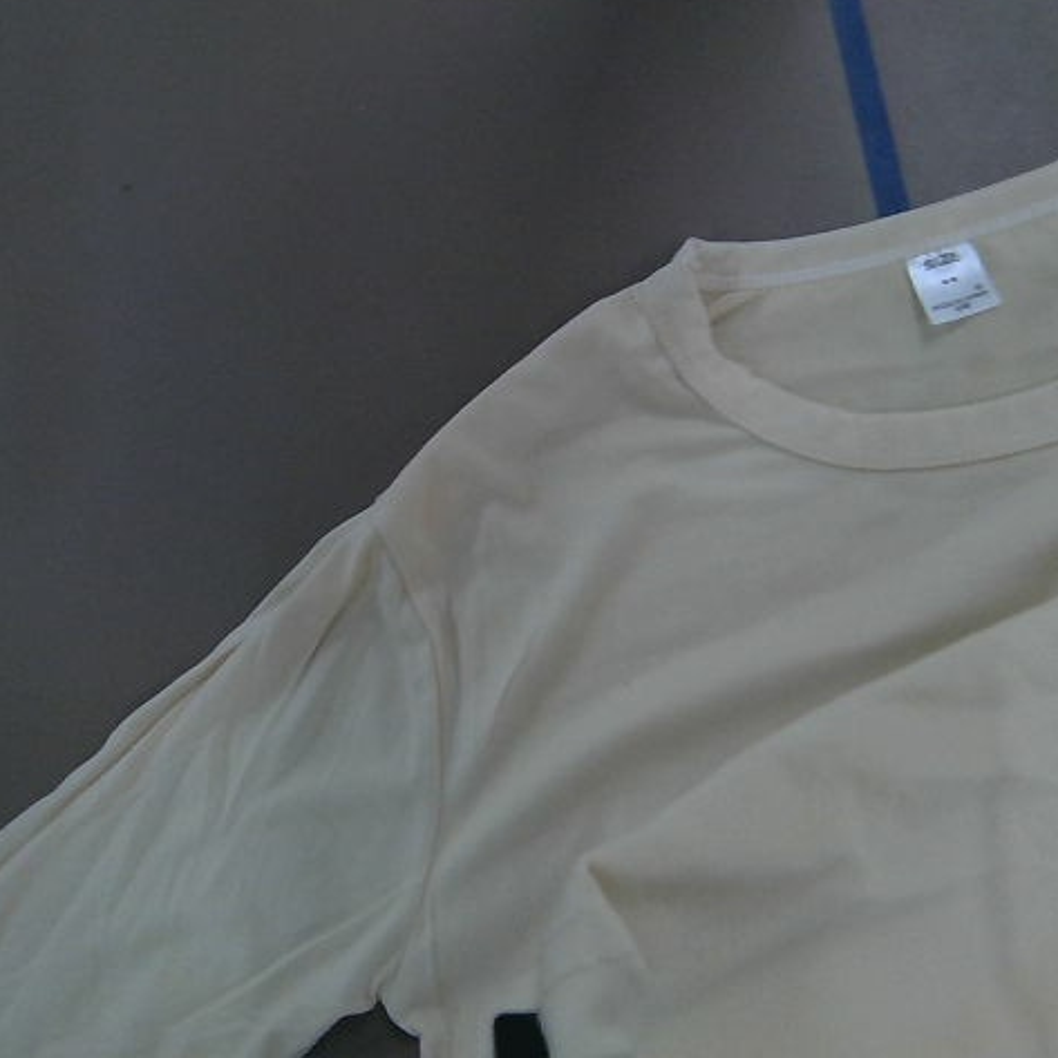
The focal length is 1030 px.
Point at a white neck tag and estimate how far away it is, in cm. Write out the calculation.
Pixel: (953, 285)
Endpoints: (942, 249), (965, 317)
Apparent span = √((965 − 942)² + (317 − 249)²) = 72 px
Actual span ≈ 2.3 cm
Depth = focal length × actual span / apparent span = 1030 × 2.3 / 72 = 32.9 cm
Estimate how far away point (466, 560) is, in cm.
34.5
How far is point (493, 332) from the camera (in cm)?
36.0
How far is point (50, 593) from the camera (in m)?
0.384
